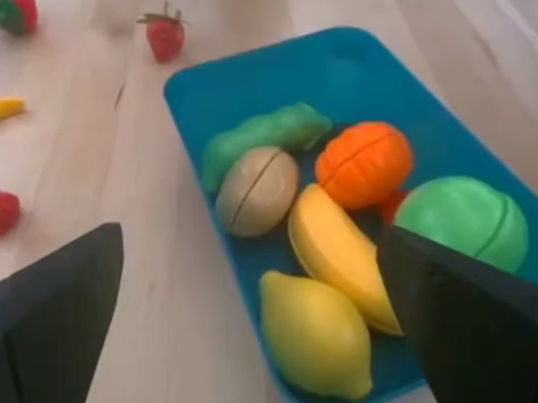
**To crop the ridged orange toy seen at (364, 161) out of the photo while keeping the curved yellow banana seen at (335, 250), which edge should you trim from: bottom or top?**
top

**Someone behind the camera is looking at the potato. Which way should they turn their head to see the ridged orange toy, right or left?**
right

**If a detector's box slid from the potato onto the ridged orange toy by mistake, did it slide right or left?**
right

